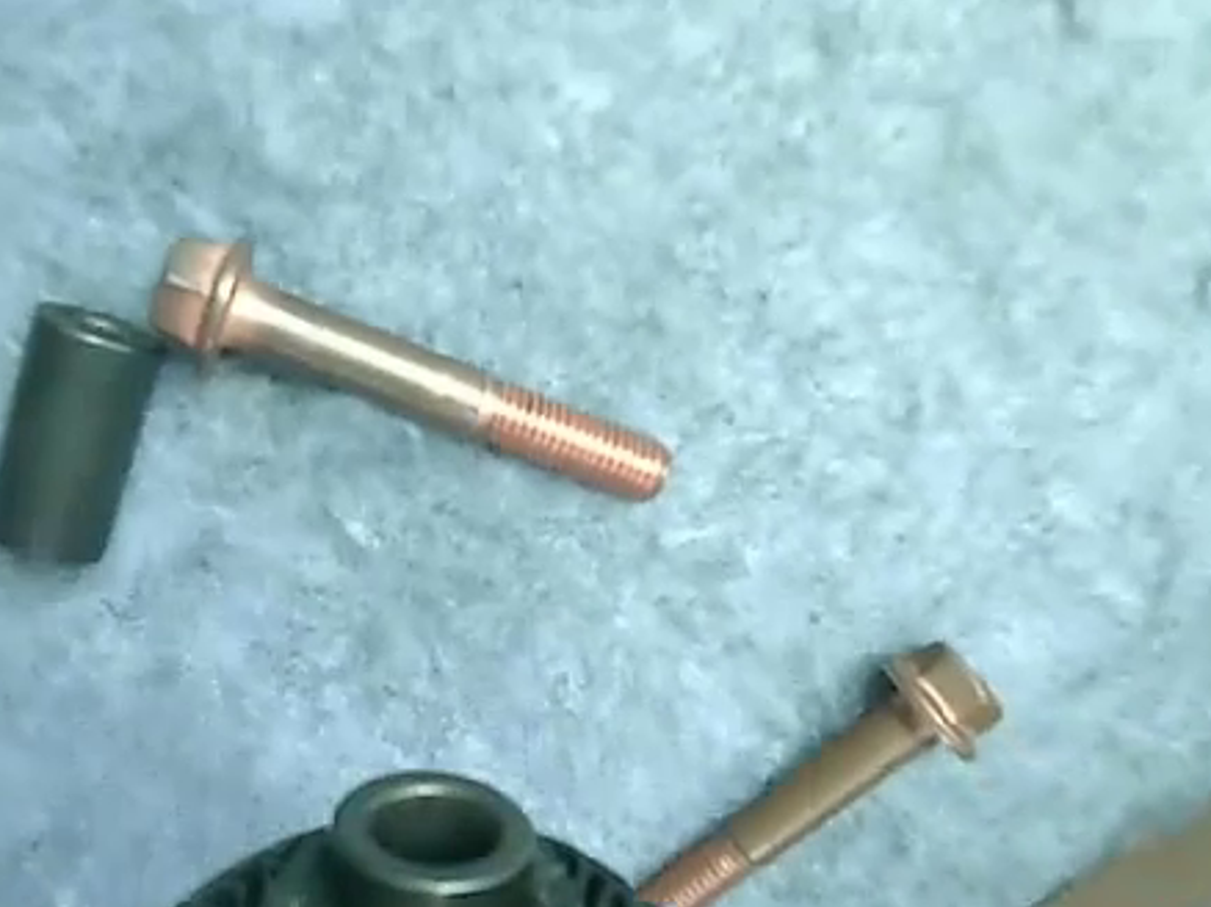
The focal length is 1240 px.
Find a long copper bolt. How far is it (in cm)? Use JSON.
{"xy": [214, 305], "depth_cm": 16.7}
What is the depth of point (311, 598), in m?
0.20
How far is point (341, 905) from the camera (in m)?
0.11
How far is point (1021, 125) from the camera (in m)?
0.17
